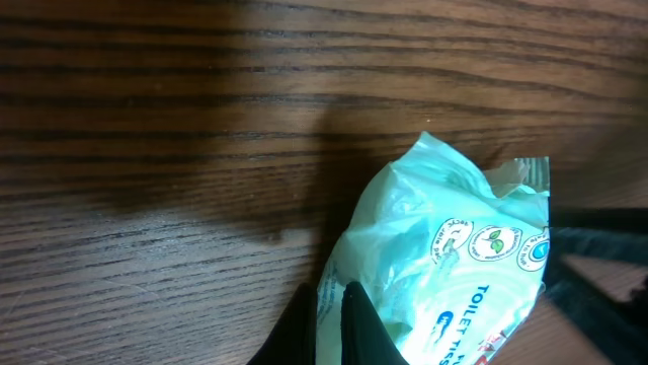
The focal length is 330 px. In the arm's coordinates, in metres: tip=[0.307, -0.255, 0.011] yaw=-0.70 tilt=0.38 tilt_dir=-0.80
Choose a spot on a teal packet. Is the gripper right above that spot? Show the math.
Teal packet: pixel (441, 248)
Going straight down, the gripper lands at: (320, 296)
Error right in the picture ≈ 0.032 m
Error up in the picture ≈ 0.016 m
Picture right, in the arm's axes = (cos(yaw), sin(yaw)) = (cos(-0.70), sin(-0.70)) = (0.765, -0.644)
Picture up, in the arm's axes = (-sin(yaw), cos(yaw)) = (0.644, 0.765)
Move = error right × picture right + error up × picture up = 0.032 × (0.765, -0.644) + 0.016 × (0.644, 0.765) = (0.035, -0.008) m
New position = tip + move = (0.307, -0.255) + (0.035, -0.008) = (0.342, -0.263) m
Distance to move = √(0.035² + (-0.008)²) = 0.036 m
Lined up (within 0.02 m)? 0.036 ≥ 0.02, so no
